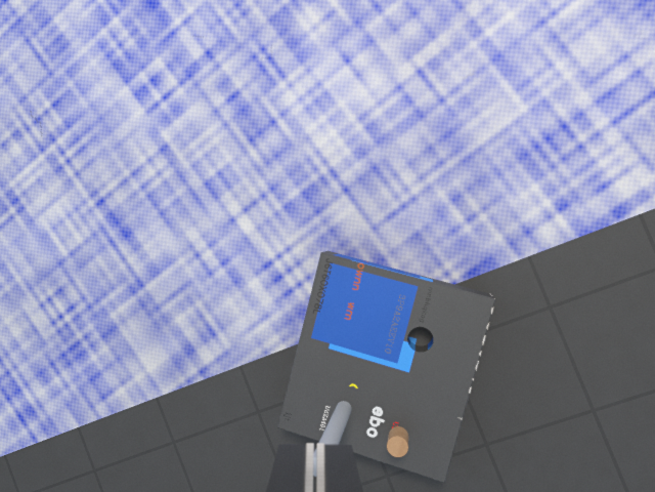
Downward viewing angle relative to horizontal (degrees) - 80°
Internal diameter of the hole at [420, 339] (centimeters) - 1.0 cm
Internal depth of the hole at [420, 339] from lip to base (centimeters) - 1.1 cm
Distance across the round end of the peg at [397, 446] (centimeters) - 0.8 cm
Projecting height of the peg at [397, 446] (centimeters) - 0.9 cm
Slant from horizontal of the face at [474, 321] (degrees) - 0°
